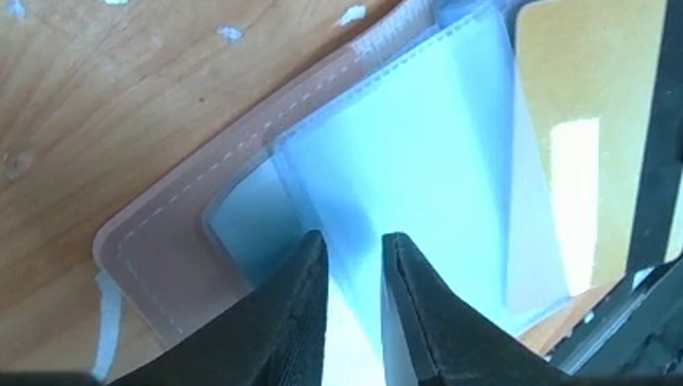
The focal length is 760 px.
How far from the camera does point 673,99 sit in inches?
6.81

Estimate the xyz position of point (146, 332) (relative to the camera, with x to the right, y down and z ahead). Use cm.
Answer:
(-3.5, 2.5, 13.9)

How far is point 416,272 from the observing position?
0.119 meters

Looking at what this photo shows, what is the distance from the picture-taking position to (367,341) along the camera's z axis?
6.83 inches

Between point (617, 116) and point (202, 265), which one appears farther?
point (617, 116)

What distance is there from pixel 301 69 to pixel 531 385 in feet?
0.262

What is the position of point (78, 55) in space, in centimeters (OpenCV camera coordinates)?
(-3.9, -2.1, 11.2)

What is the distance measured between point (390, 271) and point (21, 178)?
0.193 ft

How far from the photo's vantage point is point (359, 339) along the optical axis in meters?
0.172

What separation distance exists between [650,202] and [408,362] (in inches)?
4.98

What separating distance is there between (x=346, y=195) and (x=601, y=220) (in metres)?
0.074

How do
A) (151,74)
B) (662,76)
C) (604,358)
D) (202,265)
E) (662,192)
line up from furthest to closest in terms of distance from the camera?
(604,358) → (662,192) → (662,76) → (202,265) → (151,74)

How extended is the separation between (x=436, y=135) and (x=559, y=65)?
0.102ft

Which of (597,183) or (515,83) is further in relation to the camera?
(597,183)

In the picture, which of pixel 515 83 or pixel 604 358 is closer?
pixel 515 83

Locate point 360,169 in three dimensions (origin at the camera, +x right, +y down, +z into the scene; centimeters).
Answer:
(0.4, -0.5, 15.0)

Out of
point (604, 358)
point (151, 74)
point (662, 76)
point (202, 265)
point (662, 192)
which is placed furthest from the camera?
point (604, 358)

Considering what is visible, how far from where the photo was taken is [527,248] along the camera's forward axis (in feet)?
0.603

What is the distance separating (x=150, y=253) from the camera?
13.3 cm

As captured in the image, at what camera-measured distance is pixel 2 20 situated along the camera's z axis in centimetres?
10.4

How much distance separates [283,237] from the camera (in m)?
0.149

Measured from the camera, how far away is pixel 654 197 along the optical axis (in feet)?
0.624
